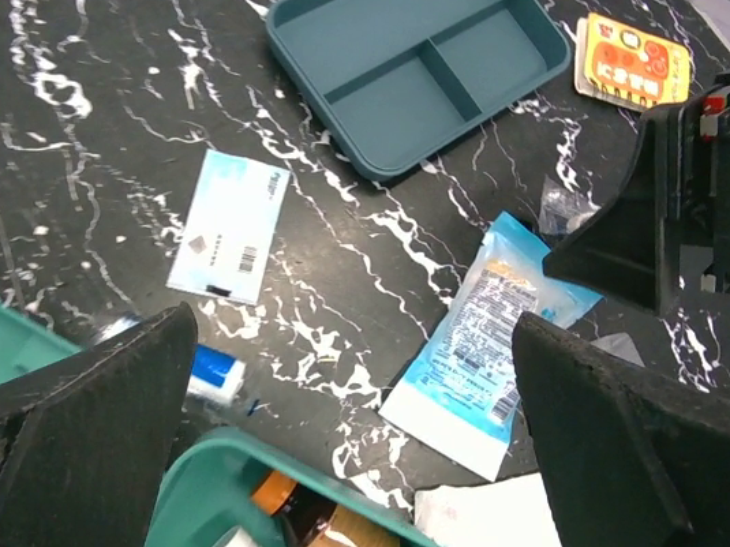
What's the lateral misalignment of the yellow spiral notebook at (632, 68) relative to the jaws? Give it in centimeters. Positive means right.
24.3

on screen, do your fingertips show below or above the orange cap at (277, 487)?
above

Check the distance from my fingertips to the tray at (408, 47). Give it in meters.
0.316

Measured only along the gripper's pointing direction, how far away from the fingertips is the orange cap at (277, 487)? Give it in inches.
0.5

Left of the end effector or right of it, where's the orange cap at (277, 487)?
left

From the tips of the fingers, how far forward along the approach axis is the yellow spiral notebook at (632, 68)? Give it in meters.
0.351

